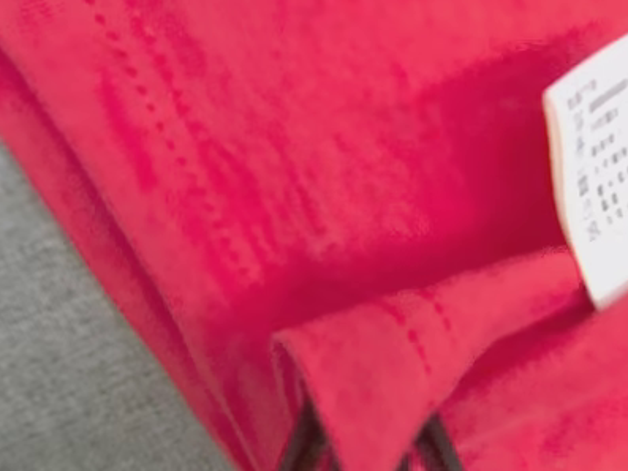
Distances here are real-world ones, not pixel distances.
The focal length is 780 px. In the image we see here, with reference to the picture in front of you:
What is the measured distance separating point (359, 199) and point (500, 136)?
0.024 m

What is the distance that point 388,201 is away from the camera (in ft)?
0.367

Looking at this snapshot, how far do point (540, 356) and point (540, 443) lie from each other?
1.8 centimetres

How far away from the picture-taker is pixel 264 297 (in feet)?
0.351

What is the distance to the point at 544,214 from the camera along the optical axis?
12.0cm

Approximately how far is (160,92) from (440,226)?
43mm

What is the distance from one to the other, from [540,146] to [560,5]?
20 mm

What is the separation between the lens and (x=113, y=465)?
0.357 feet

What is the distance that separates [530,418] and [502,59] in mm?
54

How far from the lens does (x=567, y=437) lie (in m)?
0.122

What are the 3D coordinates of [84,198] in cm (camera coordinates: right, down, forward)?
(-2.9, -0.4, 10.4)

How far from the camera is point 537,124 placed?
118 mm

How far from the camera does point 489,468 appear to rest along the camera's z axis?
0.117 m

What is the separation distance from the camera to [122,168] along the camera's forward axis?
101 millimetres

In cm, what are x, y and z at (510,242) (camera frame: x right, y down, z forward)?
(3.0, 0.1, 11.9)

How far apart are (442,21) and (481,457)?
65mm

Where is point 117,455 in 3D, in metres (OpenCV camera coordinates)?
(-0.028, 0.031, 0.109)

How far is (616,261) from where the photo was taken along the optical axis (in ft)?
0.369
